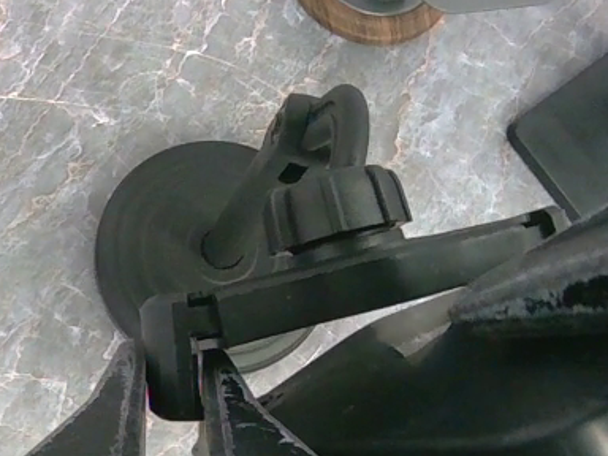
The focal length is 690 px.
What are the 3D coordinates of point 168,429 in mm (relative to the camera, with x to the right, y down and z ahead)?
(-62, 93, 304)

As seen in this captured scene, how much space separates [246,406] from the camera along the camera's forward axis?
0.349 ft

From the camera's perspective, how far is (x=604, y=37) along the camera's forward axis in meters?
0.417

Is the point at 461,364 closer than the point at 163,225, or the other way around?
the point at 461,364

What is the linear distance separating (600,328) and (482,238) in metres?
0.058

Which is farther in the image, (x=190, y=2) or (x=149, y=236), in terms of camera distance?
(x=190, y=2)

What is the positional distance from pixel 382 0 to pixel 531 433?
0.335 m

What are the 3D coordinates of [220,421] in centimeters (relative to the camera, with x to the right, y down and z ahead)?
(-1.2, 2.8, 9.8)

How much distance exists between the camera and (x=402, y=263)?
127 mm

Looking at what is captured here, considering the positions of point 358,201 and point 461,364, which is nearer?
point 461,364

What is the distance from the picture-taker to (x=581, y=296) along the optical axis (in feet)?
0.257

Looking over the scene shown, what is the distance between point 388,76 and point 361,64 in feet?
0.051

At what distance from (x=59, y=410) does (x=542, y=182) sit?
27.0 centimetres

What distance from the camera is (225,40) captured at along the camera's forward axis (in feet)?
1.173

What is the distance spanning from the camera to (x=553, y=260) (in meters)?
0.087

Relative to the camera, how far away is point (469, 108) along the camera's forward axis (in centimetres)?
38.4

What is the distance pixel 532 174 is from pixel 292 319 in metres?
0.291

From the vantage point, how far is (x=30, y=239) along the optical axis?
30.7cm

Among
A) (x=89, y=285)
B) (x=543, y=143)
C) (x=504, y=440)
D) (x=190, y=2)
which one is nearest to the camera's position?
(x=504, y=440)

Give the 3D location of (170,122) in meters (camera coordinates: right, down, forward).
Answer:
(-0.067, -0.052, 0.339)

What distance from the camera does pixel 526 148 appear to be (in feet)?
1.242

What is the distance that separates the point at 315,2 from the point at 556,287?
12.36 inches

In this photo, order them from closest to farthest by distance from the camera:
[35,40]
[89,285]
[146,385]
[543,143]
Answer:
[146,385]
[89,285]
[35,40]
[543,143]
